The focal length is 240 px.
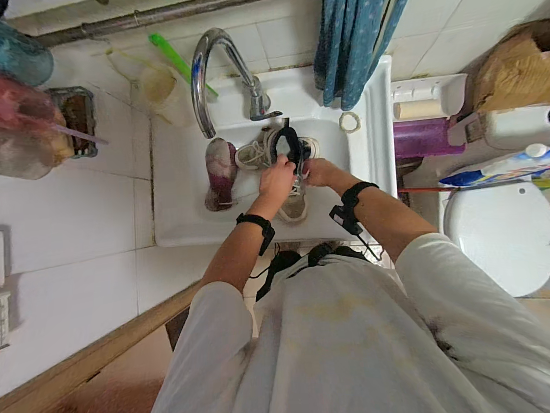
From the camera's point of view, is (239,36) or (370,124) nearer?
(239,36)

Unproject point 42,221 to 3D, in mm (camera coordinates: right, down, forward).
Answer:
(-413, 27, 428)

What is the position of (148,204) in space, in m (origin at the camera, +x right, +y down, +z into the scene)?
(-0.368, -0.005, 0.701)

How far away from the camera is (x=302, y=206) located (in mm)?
661

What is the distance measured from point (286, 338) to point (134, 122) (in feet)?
2.182

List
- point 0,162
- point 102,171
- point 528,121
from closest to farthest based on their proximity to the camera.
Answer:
point 0,162
point 102,171
point 528,121

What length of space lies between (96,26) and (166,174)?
1.221ft

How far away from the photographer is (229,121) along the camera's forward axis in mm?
785

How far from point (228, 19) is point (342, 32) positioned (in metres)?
0.244

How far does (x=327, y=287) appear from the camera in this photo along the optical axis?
0.396m

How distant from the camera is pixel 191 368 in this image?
265mm

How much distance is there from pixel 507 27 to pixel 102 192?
979 millimetres

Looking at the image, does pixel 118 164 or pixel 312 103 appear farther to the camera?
pixel 312 103

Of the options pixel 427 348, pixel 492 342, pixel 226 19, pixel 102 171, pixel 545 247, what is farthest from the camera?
pixel 545 247

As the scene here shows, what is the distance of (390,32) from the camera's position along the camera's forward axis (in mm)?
415

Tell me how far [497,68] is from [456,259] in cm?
60.0

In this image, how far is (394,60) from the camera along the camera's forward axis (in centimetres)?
63.4

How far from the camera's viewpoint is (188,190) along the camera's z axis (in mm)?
740

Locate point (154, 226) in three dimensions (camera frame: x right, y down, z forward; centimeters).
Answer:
(-35.8, 6.0, 71.2)

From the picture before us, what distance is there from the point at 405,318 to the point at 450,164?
2.671 ft

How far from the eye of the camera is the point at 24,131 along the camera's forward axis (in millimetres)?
354

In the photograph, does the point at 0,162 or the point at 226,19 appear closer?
the point at 0,162

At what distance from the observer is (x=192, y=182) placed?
743mm
